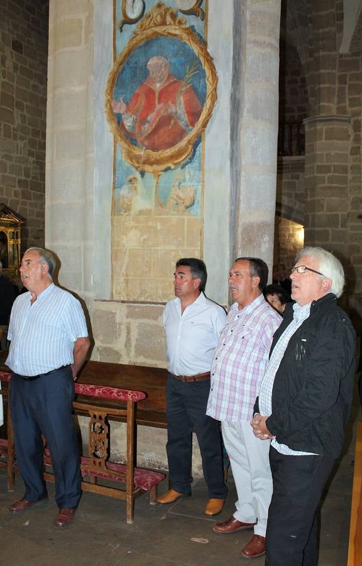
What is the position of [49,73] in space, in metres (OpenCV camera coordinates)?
(-1.19, -1.90, 5.02)

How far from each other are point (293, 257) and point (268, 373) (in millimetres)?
15025

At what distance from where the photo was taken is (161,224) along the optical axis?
4.51 m

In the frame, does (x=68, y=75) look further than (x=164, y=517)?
Yes

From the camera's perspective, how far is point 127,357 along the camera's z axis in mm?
4695

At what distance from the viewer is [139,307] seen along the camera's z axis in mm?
4617

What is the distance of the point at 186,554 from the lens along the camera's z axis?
312cm

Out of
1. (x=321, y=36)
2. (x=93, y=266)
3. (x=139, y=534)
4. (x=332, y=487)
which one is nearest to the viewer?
(x=139, y=534)

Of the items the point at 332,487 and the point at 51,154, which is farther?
the point at 51,154

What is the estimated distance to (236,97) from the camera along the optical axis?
14.2ft

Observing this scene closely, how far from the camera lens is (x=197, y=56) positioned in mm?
4328

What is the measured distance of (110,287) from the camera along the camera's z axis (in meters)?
4.74

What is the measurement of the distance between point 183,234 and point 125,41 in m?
1.70

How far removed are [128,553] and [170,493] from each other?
0.69 metres

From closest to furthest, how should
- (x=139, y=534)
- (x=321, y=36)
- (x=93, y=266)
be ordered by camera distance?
(x=139, y=534)
(x=93, y=266)
(x=321, y=36)

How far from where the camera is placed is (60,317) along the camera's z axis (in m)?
3.44

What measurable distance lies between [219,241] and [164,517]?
202 cm

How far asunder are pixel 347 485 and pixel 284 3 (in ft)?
35.3

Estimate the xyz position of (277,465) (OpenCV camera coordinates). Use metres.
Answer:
(0.43, 0.81, 2.47)

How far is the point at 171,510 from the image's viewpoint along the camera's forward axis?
144 inches

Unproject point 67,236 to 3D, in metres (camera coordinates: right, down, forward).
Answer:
(-1.02, -0.42, 4.99)

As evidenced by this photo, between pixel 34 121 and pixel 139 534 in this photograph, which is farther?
pixel 34 121

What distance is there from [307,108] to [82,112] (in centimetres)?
1181
